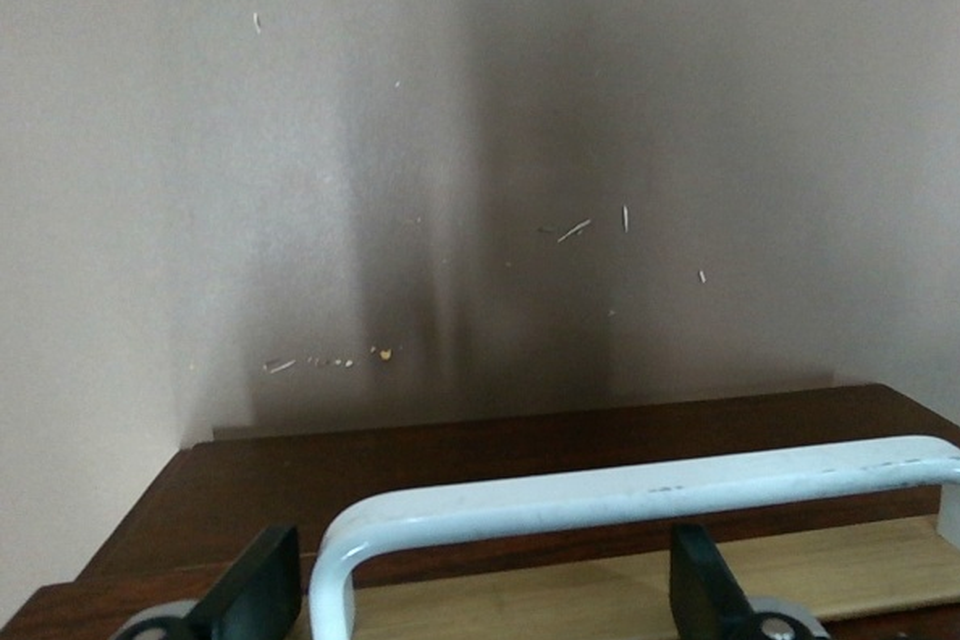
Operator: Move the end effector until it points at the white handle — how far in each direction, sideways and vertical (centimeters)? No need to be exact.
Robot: Left 2 centimetres, up 2 centimetres
